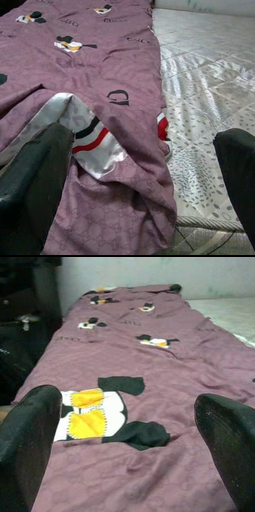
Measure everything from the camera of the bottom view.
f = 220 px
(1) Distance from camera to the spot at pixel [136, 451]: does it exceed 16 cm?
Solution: yes
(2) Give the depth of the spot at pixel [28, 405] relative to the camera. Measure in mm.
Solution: 74 mm
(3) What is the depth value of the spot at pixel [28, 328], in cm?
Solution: 113.8 cm
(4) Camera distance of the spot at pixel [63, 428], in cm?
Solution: 35.8 cm
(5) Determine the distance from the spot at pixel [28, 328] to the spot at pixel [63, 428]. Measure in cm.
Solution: 96.4 cm
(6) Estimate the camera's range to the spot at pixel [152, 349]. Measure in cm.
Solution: 65.1 cm
